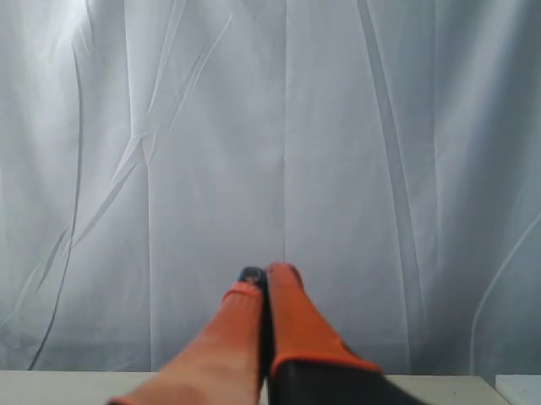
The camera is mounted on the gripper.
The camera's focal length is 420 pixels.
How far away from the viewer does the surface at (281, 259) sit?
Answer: Around 768 mm
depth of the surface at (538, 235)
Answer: Around 751 mm
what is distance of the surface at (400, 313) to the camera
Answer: Around 767 mm
